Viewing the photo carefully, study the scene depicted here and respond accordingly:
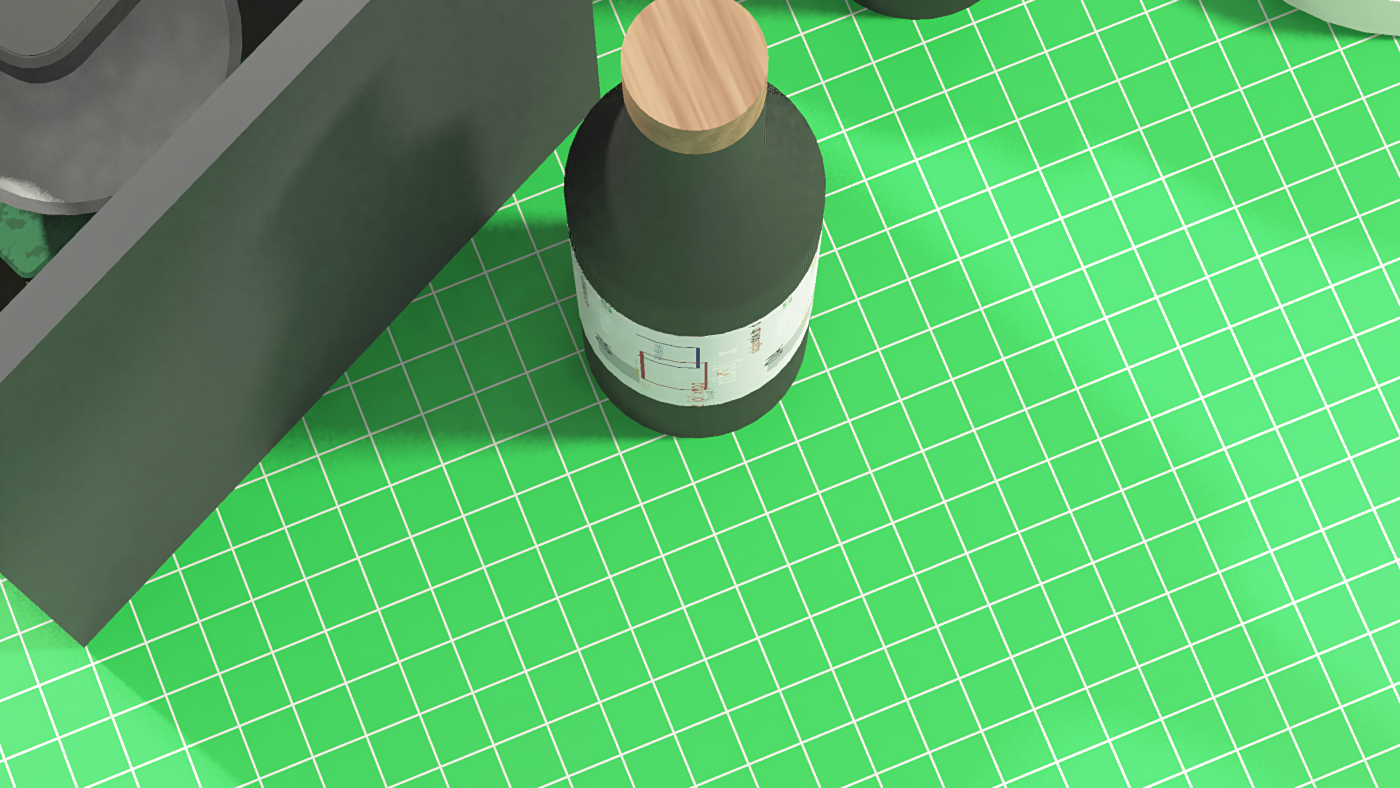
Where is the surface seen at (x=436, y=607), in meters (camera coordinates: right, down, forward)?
(-0.069, 0.056, 0.939)

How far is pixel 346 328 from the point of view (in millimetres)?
921

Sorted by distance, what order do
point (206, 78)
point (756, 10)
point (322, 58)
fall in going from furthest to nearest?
point (756, 10) > point (206, 78) > point (322, 58)

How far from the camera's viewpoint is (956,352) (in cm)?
95.4

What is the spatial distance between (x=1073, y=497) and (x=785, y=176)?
0.186 metres

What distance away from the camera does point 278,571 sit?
0.941 m

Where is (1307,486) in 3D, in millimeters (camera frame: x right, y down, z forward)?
(160, 24, 946)

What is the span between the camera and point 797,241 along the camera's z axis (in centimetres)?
81.1

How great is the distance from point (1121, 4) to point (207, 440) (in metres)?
0.277

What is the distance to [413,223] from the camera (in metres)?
0.901

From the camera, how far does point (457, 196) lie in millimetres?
917

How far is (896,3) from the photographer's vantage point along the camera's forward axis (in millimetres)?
963

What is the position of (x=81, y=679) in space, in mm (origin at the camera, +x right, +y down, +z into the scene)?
(-161, 74, 935)

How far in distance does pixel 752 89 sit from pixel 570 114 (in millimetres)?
228

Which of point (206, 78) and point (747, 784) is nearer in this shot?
point (206, 78)

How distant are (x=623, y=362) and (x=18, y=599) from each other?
178 mm

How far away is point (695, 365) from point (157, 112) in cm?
14.1

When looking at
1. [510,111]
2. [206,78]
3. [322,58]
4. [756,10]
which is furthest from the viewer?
[756,10]

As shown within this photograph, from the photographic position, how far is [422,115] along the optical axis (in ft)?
2.749

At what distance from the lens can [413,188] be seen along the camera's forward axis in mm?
877

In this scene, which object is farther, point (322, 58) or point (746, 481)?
point (746, 481)

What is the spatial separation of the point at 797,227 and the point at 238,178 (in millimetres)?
130
